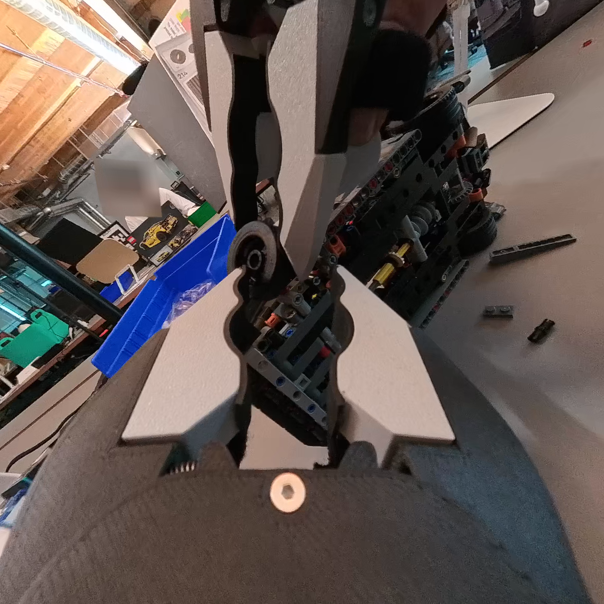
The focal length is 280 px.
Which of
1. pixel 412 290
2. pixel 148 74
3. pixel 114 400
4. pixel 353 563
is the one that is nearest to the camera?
pixel 353 563

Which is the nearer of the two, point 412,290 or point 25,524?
point 25,524

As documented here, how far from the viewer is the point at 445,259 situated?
225mm

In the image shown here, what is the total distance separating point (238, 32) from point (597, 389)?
0.23 meters

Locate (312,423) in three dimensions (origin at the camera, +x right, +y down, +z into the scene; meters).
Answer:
(0.006, 0.076, 0.178)

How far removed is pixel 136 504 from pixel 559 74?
0.58 m

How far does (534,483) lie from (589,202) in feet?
0.83

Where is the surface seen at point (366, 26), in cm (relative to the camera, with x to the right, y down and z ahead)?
(1.8, -7.8, 7.9)

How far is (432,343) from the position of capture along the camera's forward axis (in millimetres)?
88

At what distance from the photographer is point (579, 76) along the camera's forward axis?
1.102 feet

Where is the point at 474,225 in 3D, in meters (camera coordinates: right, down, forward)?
(0.142, -0.064, 0.239)

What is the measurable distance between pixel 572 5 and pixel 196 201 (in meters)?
2.91

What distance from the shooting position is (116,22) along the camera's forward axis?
2937mm

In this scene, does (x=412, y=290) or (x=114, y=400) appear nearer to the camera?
(x=114, y=400)

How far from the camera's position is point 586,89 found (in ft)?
1.02

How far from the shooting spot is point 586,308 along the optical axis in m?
0.17

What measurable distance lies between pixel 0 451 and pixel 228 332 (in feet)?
3.10

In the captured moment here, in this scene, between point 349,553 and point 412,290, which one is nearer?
point 349,553

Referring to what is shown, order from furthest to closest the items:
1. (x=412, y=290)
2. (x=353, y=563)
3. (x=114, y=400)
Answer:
(x=412, y=290) > (x=114, y=400) > (x=353, y=563)

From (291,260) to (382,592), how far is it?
113mm

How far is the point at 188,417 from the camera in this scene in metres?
0.07

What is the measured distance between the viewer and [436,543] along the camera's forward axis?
45 mm

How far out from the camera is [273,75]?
0.326 feet
